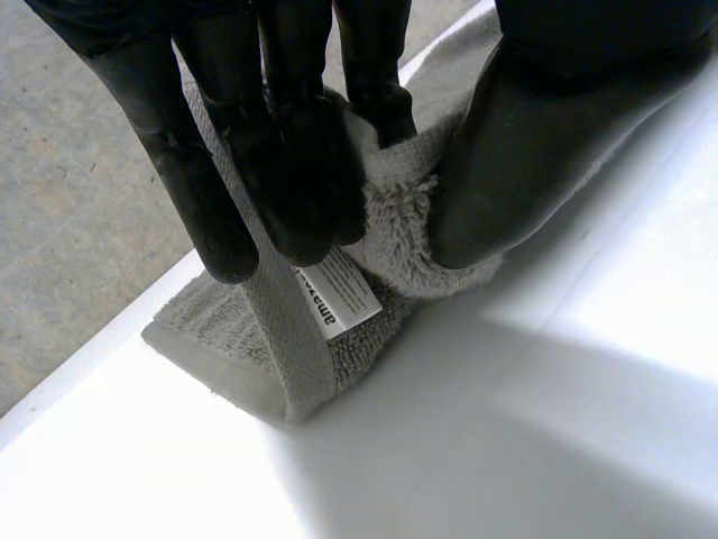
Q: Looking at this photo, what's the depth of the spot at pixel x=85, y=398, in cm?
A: 38.5 cm
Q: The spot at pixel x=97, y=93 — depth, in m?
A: 0.522 m
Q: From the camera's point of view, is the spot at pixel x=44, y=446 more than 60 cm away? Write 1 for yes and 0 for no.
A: 0
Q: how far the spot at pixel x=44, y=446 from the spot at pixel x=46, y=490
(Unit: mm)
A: 80 mm
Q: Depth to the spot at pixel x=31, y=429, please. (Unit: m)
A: 0.413 m
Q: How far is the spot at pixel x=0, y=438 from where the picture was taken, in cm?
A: 45.4 cm
